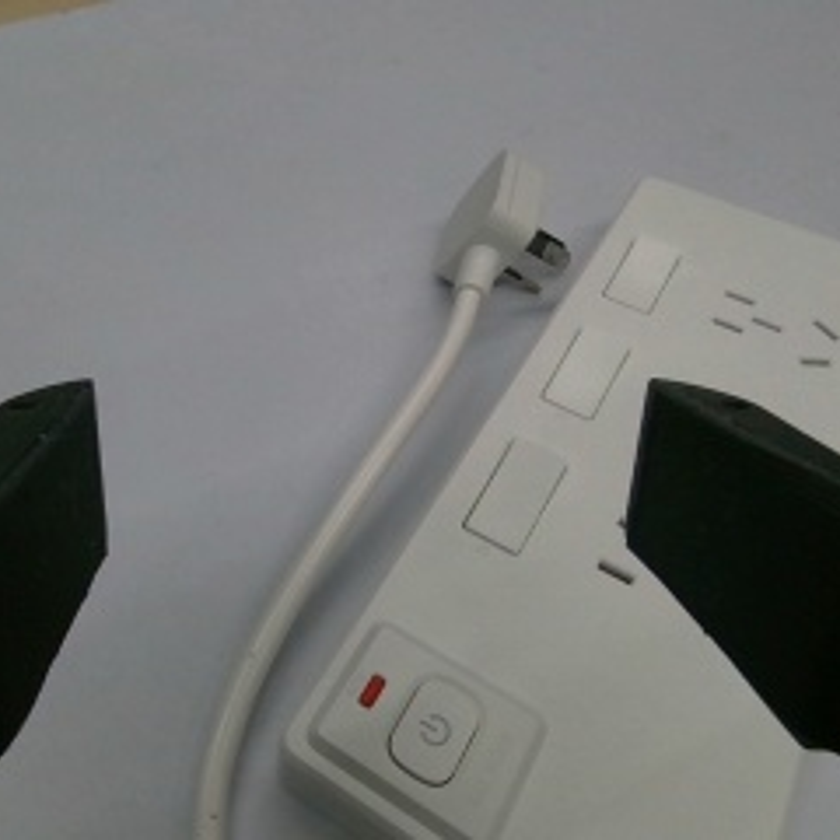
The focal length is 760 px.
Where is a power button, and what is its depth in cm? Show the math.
Pixel: (435, 733)
Endpoints: (413, 771), (457, 688)
Apparent span = sqrt((457 - 413)^2 + (771 - 688)^2) = 94 px
True span ≈ 1.8 cm
Distance = focal length * true span / apparent span = 760 * 1.8 / 94 = 14.6 cm
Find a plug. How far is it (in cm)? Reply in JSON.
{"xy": [495, 218], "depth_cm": 22.4}
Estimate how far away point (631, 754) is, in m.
0.144
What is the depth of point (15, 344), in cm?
24.1
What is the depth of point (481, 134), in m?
0.304
